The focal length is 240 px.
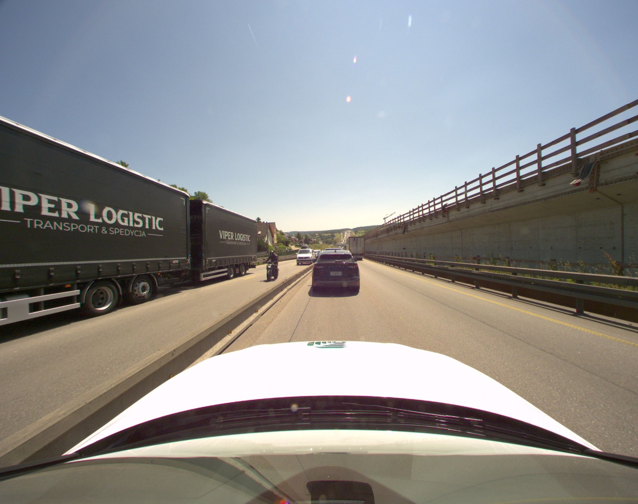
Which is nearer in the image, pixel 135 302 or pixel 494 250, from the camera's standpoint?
pixel 135 302

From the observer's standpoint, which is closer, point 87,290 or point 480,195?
point 87,290

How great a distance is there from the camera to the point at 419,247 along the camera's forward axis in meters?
27.6

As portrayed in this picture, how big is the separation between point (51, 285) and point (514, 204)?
16689 millimetres

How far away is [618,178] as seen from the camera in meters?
7.43

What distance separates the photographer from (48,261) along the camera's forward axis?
15.8 ft

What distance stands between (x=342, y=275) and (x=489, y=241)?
12149 millimetres

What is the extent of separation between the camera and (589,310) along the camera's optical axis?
20.2 feet

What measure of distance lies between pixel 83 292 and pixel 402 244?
109 feet

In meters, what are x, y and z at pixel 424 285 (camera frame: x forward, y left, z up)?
(10.16, -4.31, -1.48)

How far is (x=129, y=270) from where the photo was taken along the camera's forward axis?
22.6 ft

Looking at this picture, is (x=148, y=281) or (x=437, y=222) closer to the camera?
(x=148, y=281)

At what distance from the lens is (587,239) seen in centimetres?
938

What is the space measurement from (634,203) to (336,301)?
33.8 ft

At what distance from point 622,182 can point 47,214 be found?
15246mm

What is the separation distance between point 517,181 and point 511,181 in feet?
1.96

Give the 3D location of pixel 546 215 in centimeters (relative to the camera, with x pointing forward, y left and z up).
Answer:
(1102, -1029, 159)

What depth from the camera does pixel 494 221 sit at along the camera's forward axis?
1420 cm

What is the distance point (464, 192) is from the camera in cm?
1565

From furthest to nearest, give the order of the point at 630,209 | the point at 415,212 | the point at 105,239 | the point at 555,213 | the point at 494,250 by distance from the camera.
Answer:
the point at 415,212 → the point at 494,250 → the point at 555,213 → the point at 630,209 → the point at 105,239

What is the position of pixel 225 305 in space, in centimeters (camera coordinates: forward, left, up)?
(706, 289, -159)

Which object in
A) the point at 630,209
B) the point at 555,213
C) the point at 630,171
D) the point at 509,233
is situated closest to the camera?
the point at 630,171

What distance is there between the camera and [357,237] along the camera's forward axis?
138 ft
